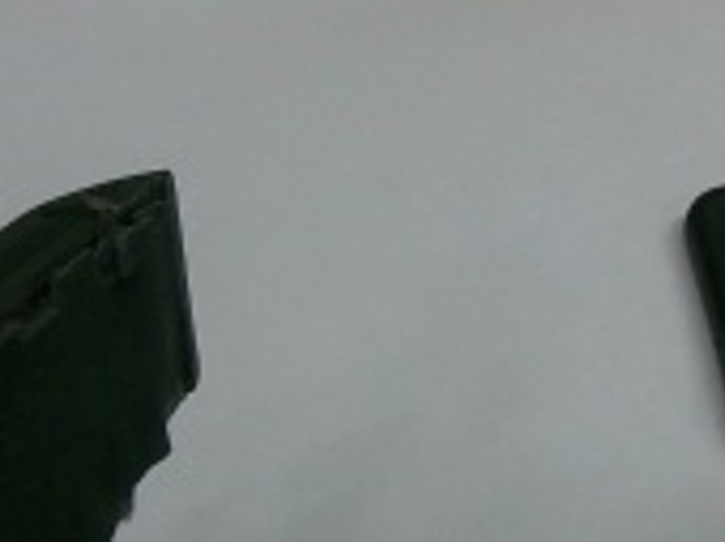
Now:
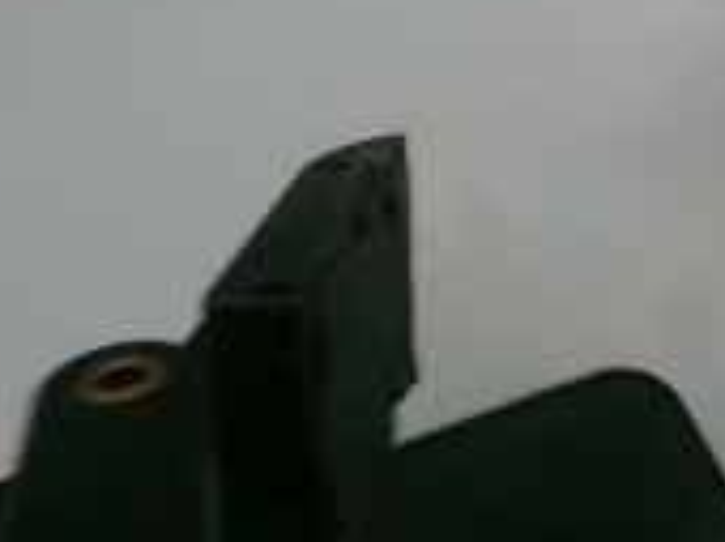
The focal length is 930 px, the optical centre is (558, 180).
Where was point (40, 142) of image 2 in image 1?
out of view
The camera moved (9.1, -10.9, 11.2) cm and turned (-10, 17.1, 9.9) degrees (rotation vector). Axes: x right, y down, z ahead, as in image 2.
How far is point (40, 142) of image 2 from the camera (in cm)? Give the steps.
In image 1: out of view, so can't triangulate
Depth ~ 19.4 cm
